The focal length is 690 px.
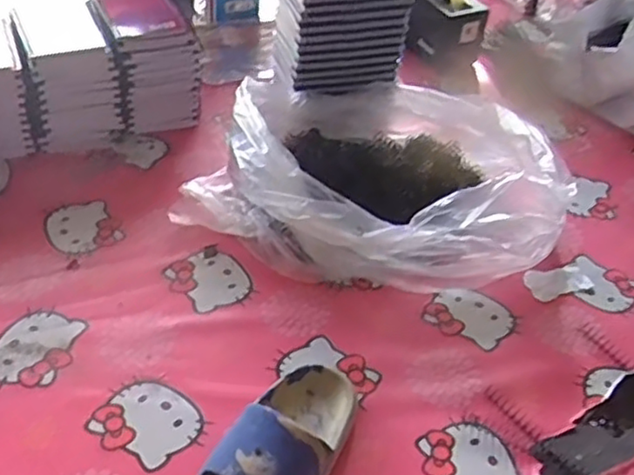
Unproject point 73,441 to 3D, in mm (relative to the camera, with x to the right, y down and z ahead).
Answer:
(-194, 162, 543)

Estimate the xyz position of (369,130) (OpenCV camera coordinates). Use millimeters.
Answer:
(63, -130, 828)

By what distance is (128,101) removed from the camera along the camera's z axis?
82.2 centimetres

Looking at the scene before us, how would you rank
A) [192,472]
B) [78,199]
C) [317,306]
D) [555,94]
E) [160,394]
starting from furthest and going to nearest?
[555,94], [78,199], [317,306], [160,394], [192,472]

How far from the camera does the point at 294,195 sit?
2.165 feet

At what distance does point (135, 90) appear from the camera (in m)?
0.82

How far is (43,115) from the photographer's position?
78.1 centimetres

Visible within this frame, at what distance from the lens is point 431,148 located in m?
0.77

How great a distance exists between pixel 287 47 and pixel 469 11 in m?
0.38

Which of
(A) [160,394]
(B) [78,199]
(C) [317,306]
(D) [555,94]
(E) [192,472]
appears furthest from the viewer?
(D) [555,94]

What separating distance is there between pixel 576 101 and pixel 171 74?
0.59m

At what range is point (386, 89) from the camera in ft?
2.69

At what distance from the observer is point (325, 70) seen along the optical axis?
0.79m

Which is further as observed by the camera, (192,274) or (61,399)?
(192,274)

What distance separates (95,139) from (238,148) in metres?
0.22

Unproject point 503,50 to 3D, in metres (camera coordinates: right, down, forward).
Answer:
(0.302, -0.302, 1.112)

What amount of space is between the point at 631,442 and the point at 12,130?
71.4 cm

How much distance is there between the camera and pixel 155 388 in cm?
58.4

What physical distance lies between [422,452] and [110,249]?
0.37 m

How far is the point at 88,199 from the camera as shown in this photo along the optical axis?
759 mm

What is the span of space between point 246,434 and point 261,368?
11.3cm

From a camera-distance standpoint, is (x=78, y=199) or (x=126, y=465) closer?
(x=126, y=465)

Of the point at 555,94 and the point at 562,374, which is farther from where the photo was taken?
the point at 555,94
